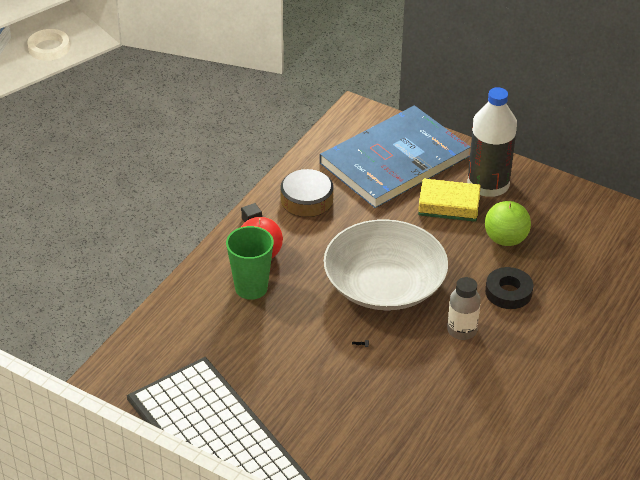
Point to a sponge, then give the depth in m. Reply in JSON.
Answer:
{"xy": [449, 200], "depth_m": 2.397}

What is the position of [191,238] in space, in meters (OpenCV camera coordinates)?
(-0.293, -0.003, 3.432)

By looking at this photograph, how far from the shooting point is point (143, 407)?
2.100 metres

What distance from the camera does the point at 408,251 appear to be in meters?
2.331

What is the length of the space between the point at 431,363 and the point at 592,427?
24.8 cm

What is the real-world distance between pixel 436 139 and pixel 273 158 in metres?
1.162

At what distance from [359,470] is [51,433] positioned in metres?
0.437

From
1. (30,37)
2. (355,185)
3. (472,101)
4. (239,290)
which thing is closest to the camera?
(239,290)

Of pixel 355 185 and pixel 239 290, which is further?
pixel 355 185

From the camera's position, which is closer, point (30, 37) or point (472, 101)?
point (472, 101)

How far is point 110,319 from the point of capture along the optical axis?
127.78 inches

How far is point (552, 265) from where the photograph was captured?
2332 mm

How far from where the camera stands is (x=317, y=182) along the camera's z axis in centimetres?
241.7

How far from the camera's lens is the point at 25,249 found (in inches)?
133.95

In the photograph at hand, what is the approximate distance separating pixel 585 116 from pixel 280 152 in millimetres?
1117

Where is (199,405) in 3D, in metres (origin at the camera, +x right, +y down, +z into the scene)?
(-0.168, 0.231, 2.100)

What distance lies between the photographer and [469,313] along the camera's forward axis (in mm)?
2179

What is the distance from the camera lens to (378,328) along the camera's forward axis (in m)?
2.232

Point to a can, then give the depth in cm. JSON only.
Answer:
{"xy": [306, 193], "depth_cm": 239.7}
